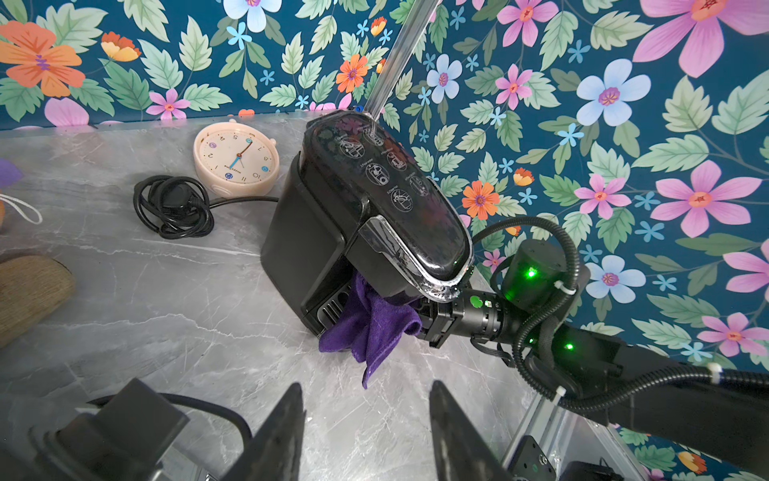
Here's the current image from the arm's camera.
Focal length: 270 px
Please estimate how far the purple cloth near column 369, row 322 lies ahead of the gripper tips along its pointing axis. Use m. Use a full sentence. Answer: The purple cloth near column 369, row 322 lies ahead of the gripper tips, along the gripper axis, by 0.17 metres.
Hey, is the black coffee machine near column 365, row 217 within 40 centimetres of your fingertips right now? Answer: Yes
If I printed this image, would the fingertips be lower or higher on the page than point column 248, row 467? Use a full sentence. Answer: In the image, the fingertips appear higher than point column 248, row 467.
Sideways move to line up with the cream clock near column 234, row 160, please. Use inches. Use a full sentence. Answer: The side-to-side move that centers the gripper on the cream clock near column 234, row 160 is 9 inches to the left.
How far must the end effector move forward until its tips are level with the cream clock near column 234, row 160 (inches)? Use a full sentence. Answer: The forward offset of the cream clock near column 234, row 160 from the gripper's fingertips along the approach axis is 15 inches.
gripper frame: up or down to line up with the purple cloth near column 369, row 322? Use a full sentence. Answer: For pointing at the purple cloth near column 369, row 322, the required vertical shift in the gripper's frame is down.
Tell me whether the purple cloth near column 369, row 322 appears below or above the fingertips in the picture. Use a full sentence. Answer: In the picture, the purple cloth near column 369, row 322 is above the fingertips.
